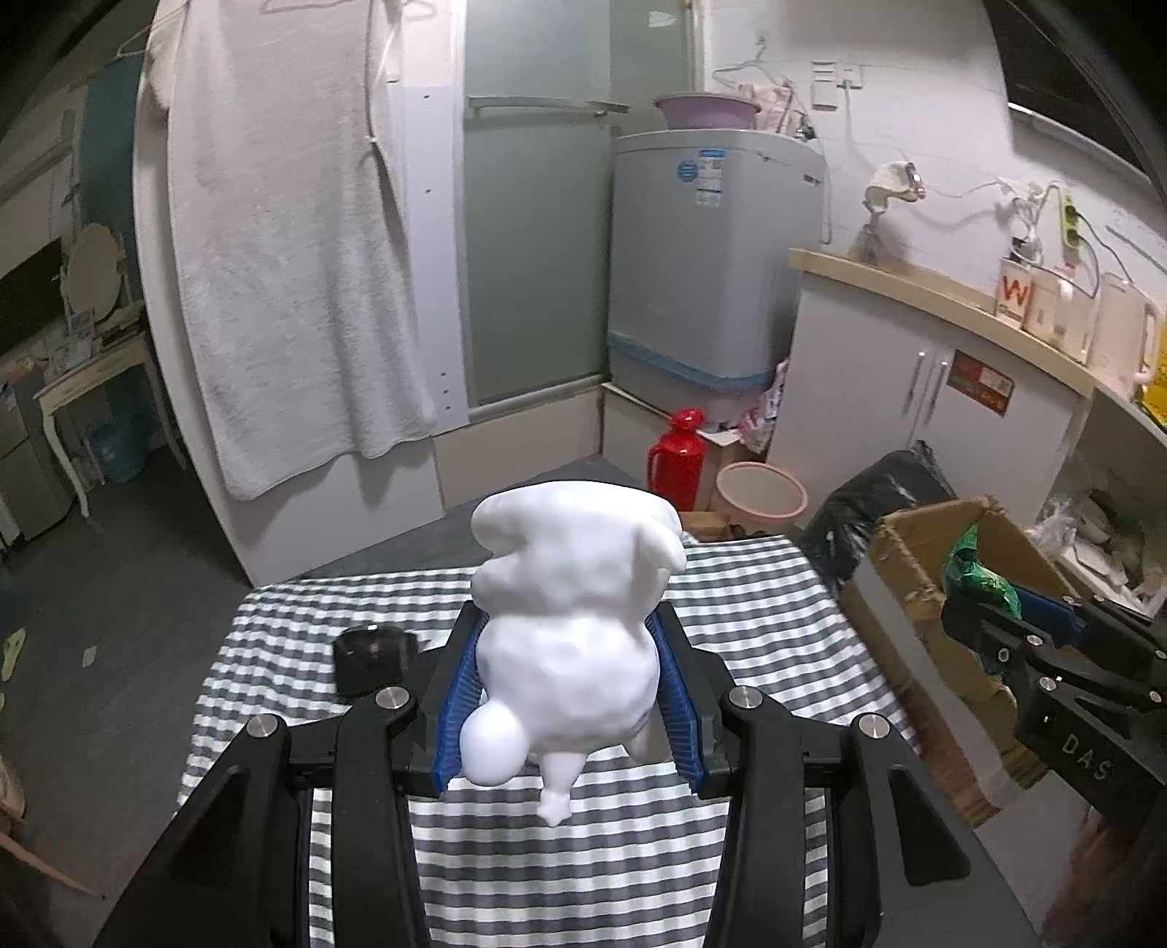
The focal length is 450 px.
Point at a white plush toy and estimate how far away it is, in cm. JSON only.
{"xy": [573, 580], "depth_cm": 8.4}
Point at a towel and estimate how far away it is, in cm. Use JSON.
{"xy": [285, 192], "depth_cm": 60.3}
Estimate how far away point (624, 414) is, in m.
1.384
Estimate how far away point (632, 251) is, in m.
1.086
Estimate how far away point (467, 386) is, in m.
1.191
